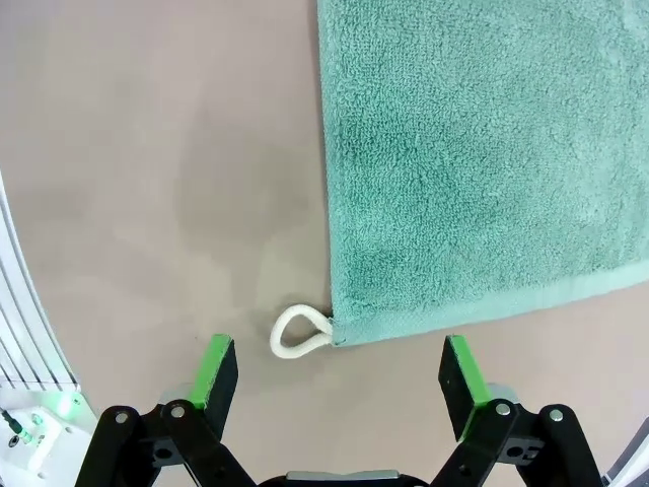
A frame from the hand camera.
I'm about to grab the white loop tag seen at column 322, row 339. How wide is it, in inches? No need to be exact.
about 1 inch

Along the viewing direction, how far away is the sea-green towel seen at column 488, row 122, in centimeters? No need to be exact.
about 14 centimeters

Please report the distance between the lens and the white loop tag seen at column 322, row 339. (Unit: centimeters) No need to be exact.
about 17 centimeters

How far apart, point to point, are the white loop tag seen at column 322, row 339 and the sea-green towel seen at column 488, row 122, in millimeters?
about 127 millimeters

